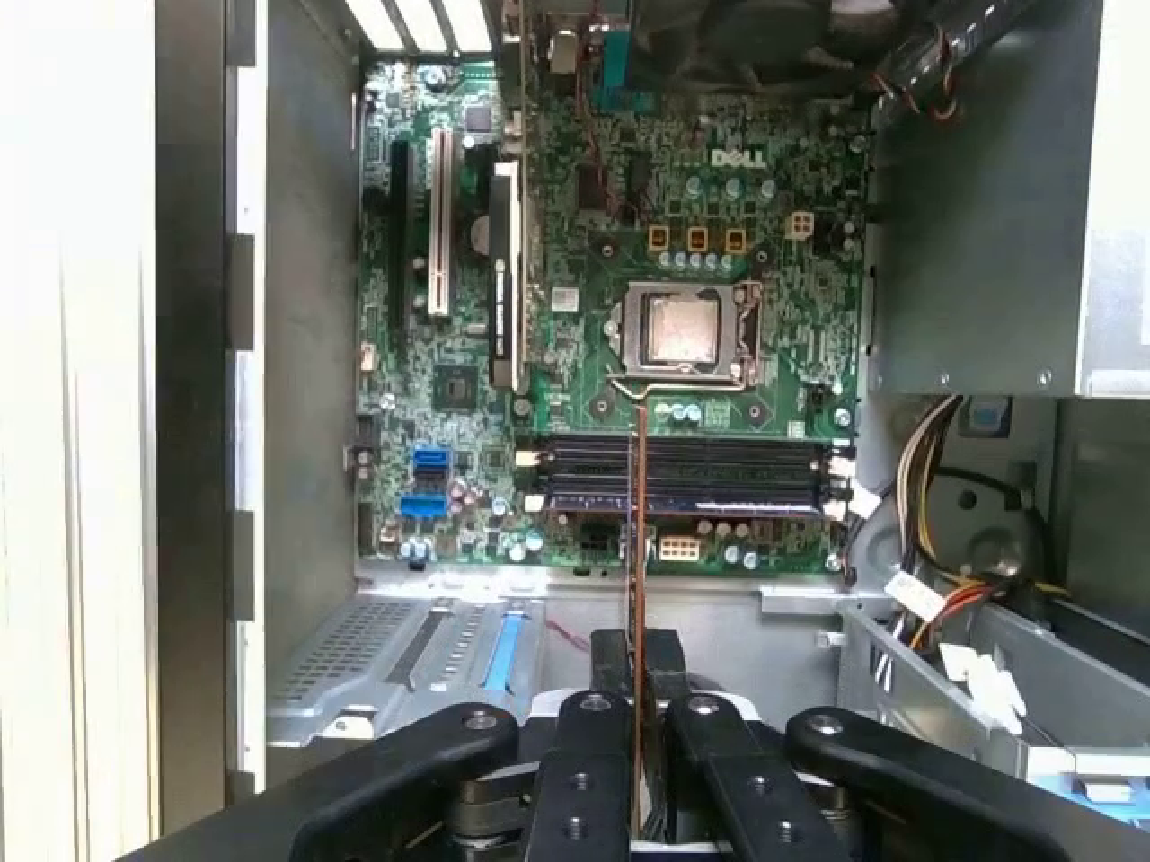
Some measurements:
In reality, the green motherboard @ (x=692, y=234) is 0.25 m wide.
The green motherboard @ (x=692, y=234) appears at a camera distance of 0.34 m.
